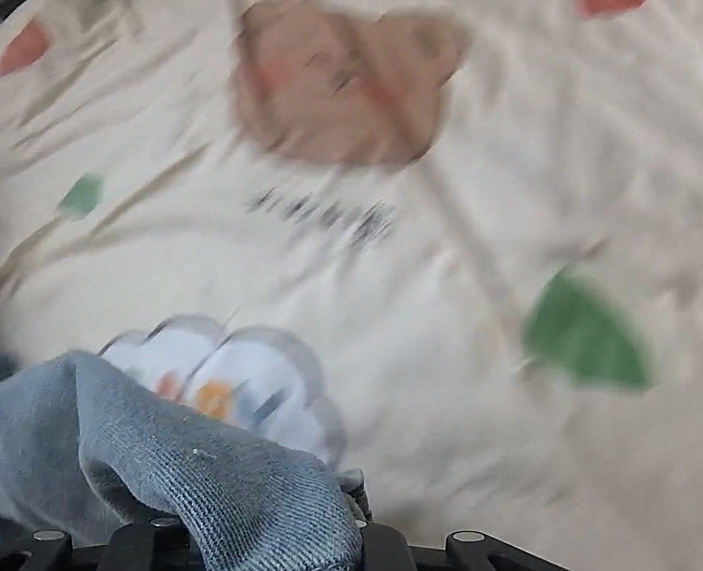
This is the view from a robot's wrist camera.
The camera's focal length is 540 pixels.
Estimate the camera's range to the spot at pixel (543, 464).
23.0 centimeters.

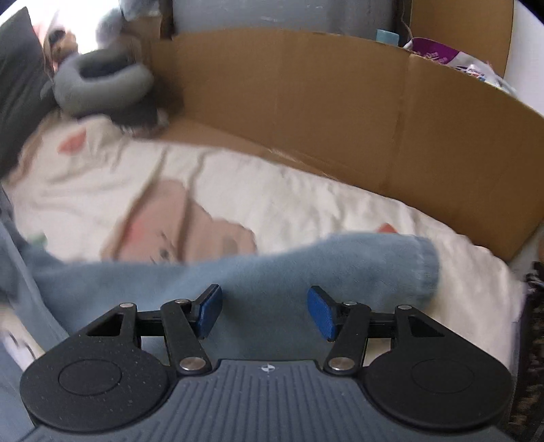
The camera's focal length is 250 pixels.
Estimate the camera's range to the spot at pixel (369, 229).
25.8 centimeters.

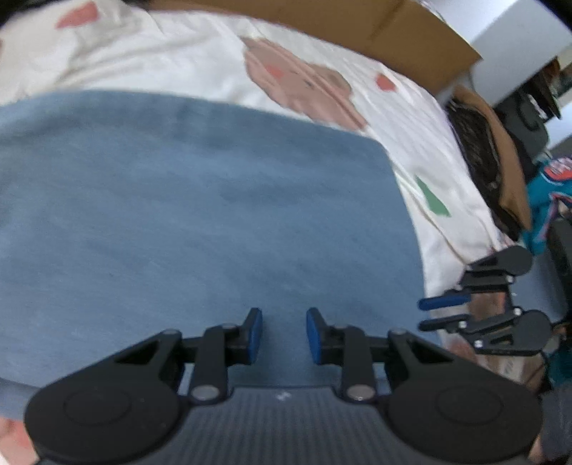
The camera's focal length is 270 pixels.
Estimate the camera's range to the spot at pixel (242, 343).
9.4 centimeters.

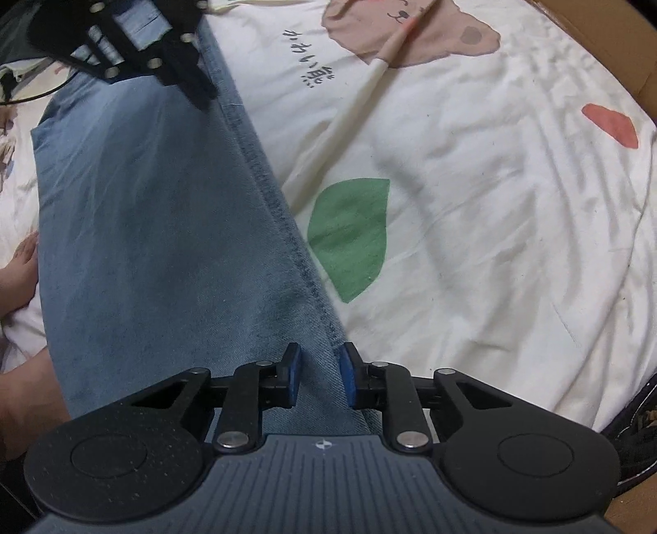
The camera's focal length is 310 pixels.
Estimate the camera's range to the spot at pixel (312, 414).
13.3 centimeters.

